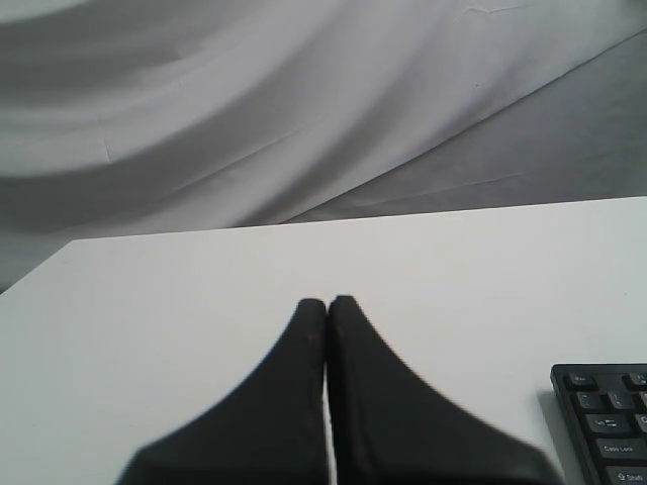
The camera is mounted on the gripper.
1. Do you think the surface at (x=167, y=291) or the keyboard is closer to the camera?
keyboard
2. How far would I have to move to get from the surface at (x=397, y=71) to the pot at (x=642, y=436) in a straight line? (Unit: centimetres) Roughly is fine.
No pot in view.
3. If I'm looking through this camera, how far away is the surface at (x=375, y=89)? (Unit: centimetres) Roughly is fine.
108
